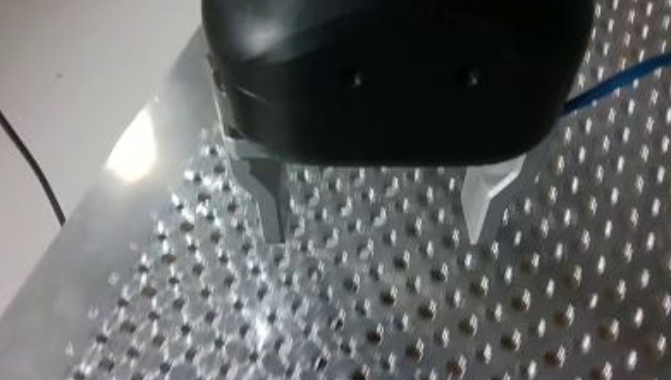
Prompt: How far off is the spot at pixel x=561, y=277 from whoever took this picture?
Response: Somewhere near 257 mm.

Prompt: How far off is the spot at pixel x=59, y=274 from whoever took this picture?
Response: Somewhere near 291 mm.

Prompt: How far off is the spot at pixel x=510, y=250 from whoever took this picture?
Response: Somewhere near 266 mm.

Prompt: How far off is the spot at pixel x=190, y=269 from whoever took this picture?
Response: Somewhere near 283 mm.

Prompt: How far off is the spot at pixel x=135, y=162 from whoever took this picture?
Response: Somewhere near 322 mm.

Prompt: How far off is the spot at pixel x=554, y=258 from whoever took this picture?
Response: Somewhere near 262 mm.

